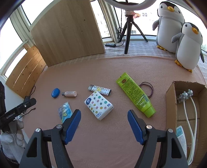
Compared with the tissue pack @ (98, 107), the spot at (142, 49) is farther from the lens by 0.121 metres.
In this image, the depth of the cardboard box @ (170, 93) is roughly 0.150 metres.
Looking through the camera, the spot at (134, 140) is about 0.161 metres away.
